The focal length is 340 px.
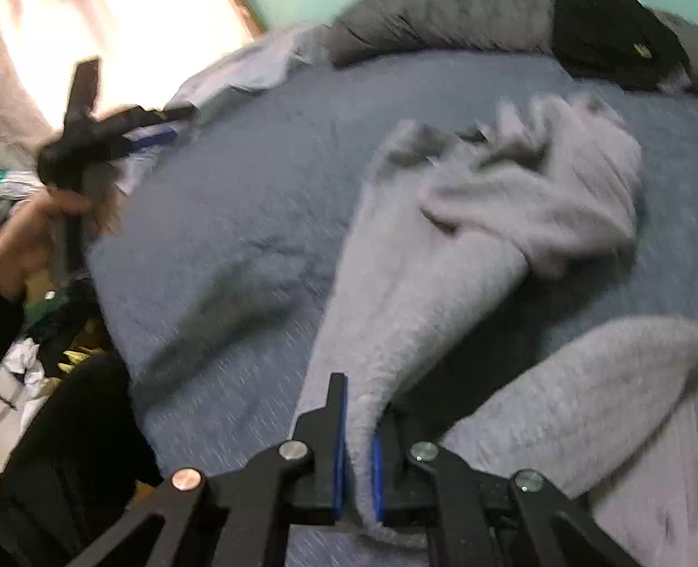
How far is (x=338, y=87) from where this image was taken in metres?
0.842

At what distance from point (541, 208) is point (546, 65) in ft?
2.155

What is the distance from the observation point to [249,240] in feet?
1.608

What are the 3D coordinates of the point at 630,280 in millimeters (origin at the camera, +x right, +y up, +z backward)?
(265, 4, -242)

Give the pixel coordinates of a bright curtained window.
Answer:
(55, 8)

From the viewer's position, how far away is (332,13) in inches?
52.23

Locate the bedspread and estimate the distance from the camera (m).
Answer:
[256, 181], 0.603 m

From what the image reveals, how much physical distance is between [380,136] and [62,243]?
0.510 meters

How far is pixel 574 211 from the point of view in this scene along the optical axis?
0.240 metres

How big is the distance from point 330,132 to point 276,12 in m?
1.647

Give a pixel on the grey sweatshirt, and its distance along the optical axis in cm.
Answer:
(496,214), 25.2 cm

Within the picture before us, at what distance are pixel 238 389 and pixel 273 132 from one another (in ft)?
2.134

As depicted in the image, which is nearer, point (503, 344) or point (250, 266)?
point (503, 344)

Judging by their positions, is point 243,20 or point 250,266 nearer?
point 250,266

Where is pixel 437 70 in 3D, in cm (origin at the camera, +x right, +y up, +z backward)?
(21.8, 53.4, -71.5)

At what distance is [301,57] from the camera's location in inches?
47.83

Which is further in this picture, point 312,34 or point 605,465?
point 312,34

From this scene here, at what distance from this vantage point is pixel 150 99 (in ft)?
5.361

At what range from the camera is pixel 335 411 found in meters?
0.097

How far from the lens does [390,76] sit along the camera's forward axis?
2.543 ft
